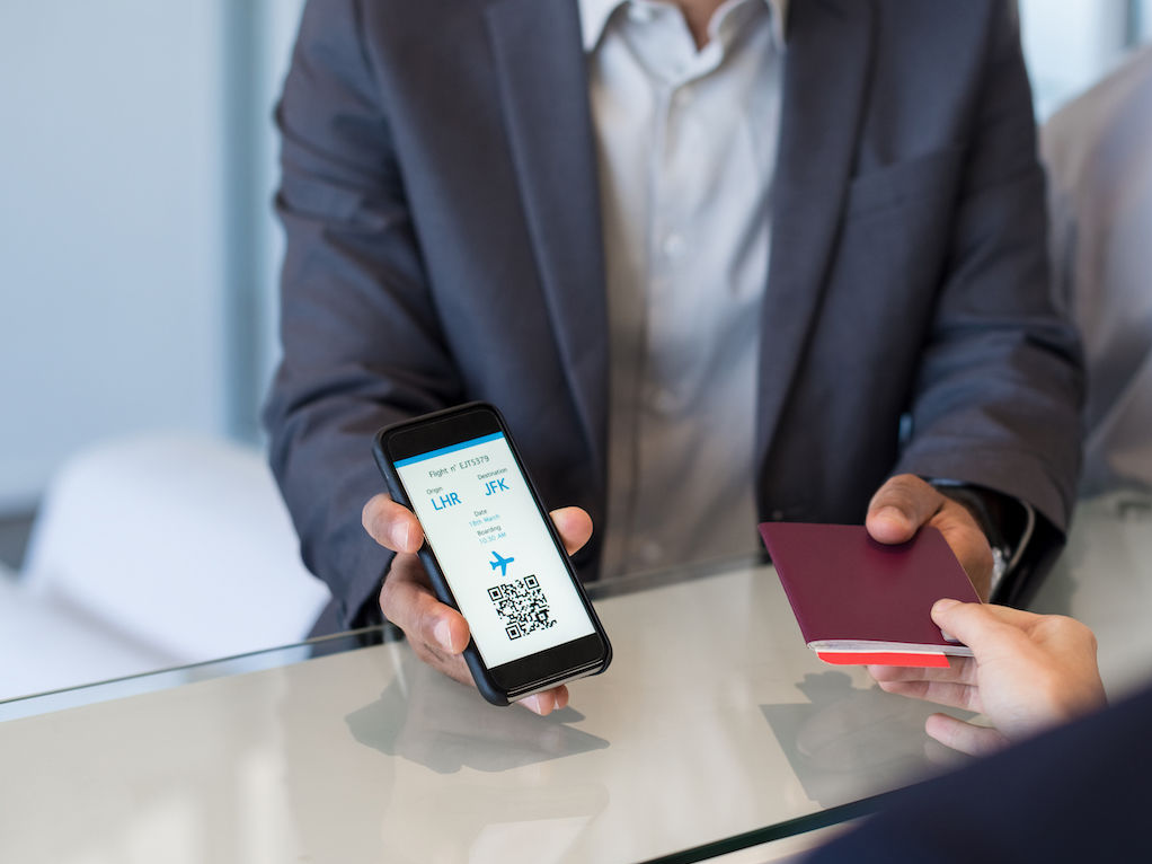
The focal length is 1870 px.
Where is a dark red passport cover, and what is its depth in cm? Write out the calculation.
Location: (867, 591)
Edge pixels: (762, 537), (969, 653)
Size in pixels = sqrt((969 - 762)**2 + (653 - 537)**2) = 237 px
Actual size ~ 10.6 cm
Depth = focal length * actual size / size in pixels = 1870 * 10.6 / 237 = 83.6 cm
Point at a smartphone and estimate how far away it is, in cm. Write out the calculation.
Location: (494, 552)
Edge pixels: (424, 416), (559, 684)
Size in pixels = sqrt((559 - 424)**2 + (684 - 416)**2) = 300 px
Actual size ~ 13.2 cm
Depth = focal length * actual size / size in pixels = 1870 * 13.2 / 300 = 82.3 cm
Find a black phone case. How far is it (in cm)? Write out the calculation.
Location: (435, 571)
Edge pixels: (417, 416), (547, 687)
Size in pixels = sqrt((547 - 417)**2 + (687 - 416)**2) = 301 px
Actual size ~ 13.0 cm
Depth = focal length * actual size / size in pixels = 1870 * 13.0 / 301 = 80.8 cm
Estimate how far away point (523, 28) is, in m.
1.107
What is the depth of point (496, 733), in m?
0.792
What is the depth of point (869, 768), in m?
0.780
